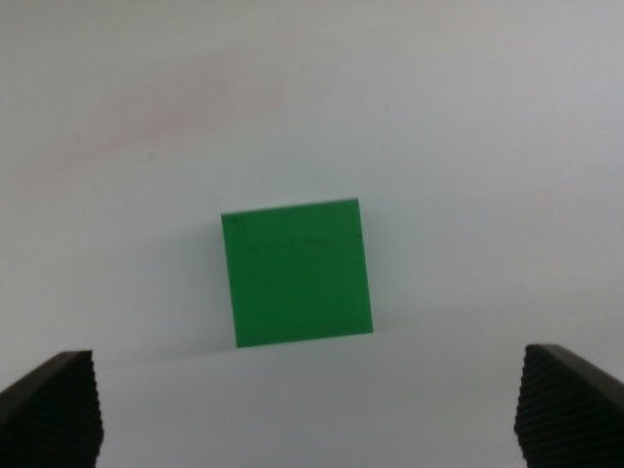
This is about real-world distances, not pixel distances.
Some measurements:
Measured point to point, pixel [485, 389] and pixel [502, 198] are 8.5 centimetres apart.
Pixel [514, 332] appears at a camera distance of 26.5 centimetres.
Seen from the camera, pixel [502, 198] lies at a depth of 26.5 centimetres.
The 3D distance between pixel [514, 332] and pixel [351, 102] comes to 12.5 centimetres.
